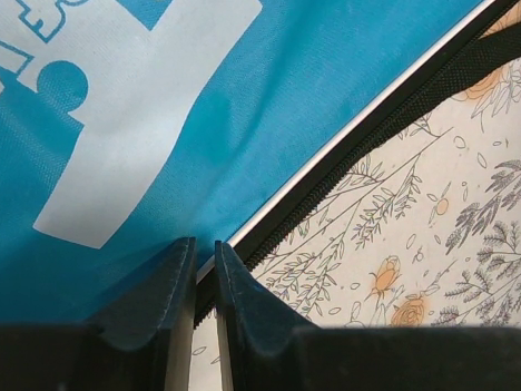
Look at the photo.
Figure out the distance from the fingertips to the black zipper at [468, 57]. 6.1 inches
